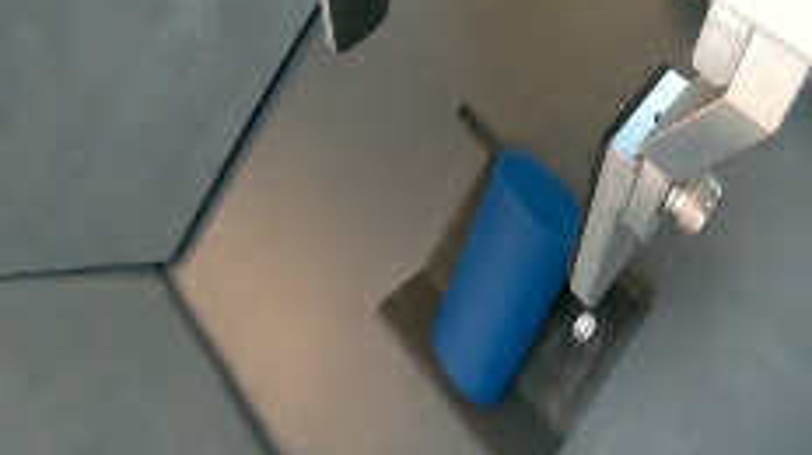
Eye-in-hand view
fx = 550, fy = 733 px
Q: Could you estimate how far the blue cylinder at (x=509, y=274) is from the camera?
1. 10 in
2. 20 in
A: 1. 10 in
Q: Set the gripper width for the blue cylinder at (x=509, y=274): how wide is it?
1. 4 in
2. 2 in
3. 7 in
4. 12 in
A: 2. 2 in
